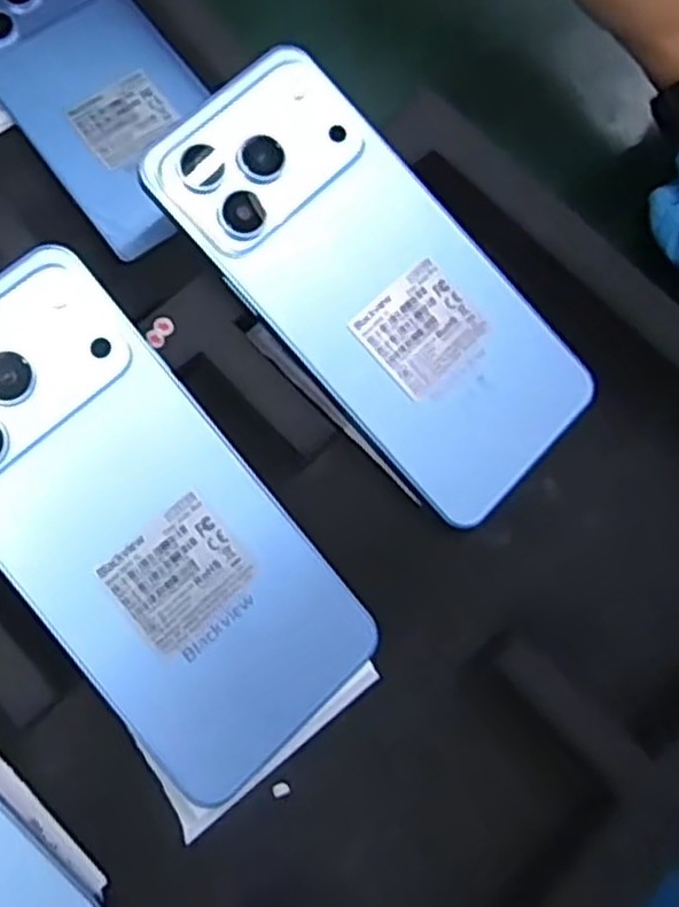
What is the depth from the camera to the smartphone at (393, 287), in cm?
28.1
